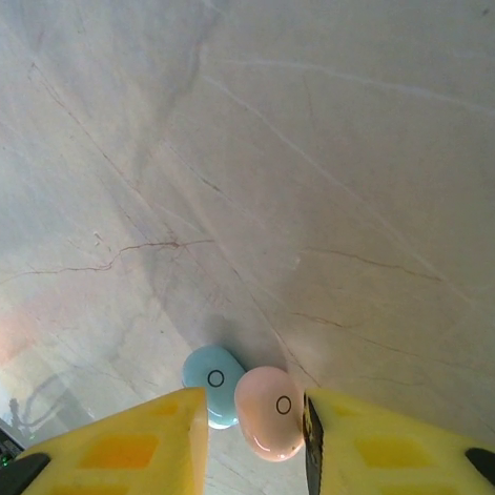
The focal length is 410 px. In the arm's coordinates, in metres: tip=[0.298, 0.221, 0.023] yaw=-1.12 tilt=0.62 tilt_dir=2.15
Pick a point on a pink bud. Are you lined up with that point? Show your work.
Pink bud: at (271, 412)
Where the gripper would land if lowered vertically: (256, 407)
Error right in the image: about 0.004 m
Error up in the image: about 0.000 m
Image right, in the arm's axes = (cos(yaw), sin(yaw)) = (cos(-1.12), sin(-1.12)) = (0.436, -0.900)
Image up, in the arm's axes = (-sin(yaw), cos(yaw)) = (0.900, 0.436)
Move = error right * image right + error up * image up = 0.004 * (0.436, -0.900) + 0.000 * (0.900, 0.436) = (0.002, -0.004) m
Target = tip + move = (0.298, 0.221) + (0.002, -0.004) = (0.300, 0.217) m
Distance to move = sqrt(0.002^2 + (-0.004)^2) = 0.004 m
Lined up (within 0.02 m)? 0.004 < 0.02, so yes
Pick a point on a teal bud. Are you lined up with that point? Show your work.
Teal bud: at (210, 379)
Where the gripper would land if lowered vertically: (256, 407)
Error right in the image: about -0.016 m
Error up in the image: about -0.003 m
Image right, in the arm's axes = (cos(yaw), sin(yaw)) = (cos(-1.12), sin(-1.12)) = (0.436, -0.900)
Image up, in the arm's axes = (-sin(yaw), cos(yaw)) = (0.900, 0.436)
Move = error right * image right + error up * image up = -0.016 * (0.436, -0.900) + (-0.003) * (0.900, 0.436) = (-0.010, 0.013) m
Target = tip + move = (0.298, 0.221) + (-0.010, 0.013) = (0.288, 0.234) m
Distance to move = sqrt((-0.010)^2 + 0.013^2) = 0.016 m
Lined up (within 0.02 m)? 0.016 < 0.02, so yes
